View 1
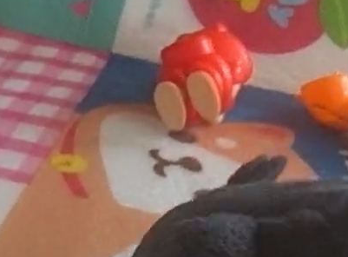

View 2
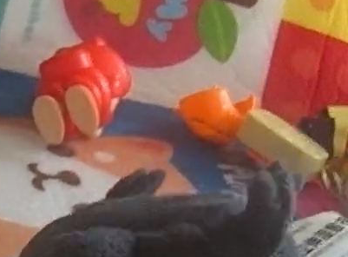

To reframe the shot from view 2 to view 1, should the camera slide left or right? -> left
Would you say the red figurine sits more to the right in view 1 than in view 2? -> yes
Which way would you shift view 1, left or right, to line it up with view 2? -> left
